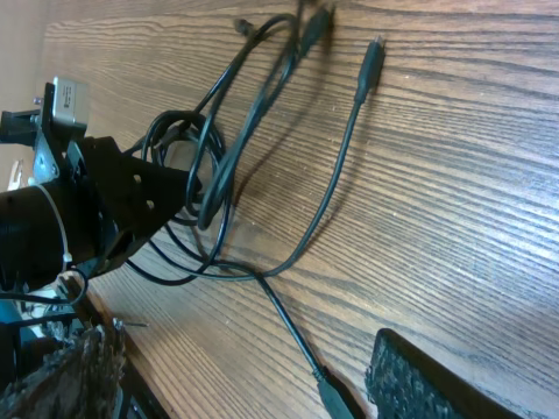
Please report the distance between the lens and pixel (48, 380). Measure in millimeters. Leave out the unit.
62
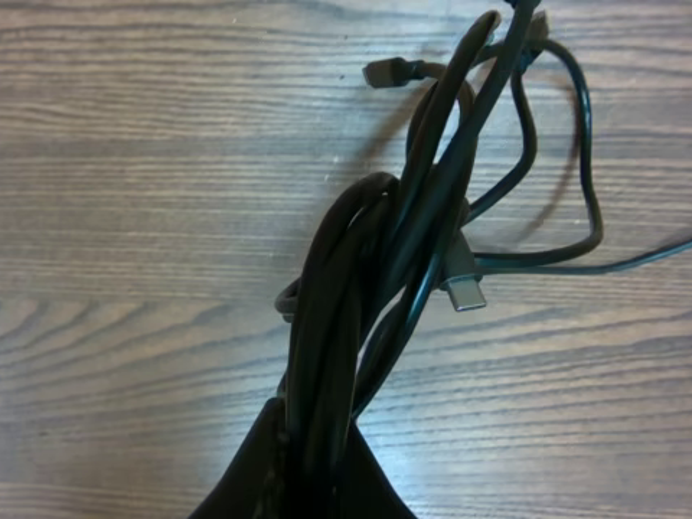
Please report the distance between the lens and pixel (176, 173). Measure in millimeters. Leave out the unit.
251
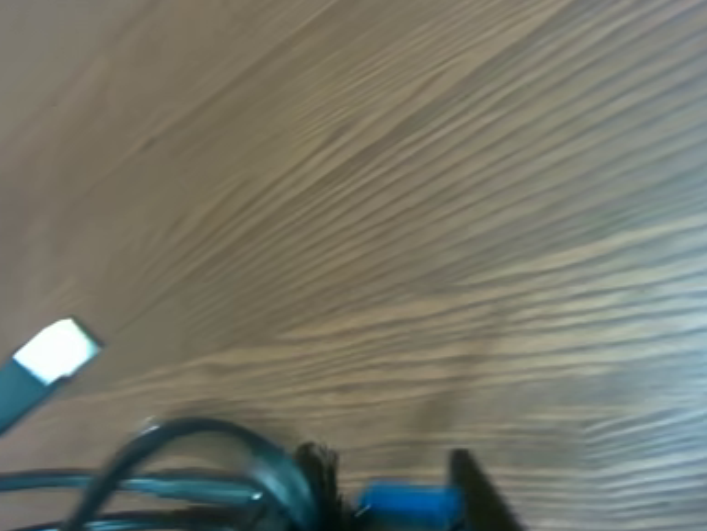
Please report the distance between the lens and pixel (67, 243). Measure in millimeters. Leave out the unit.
650
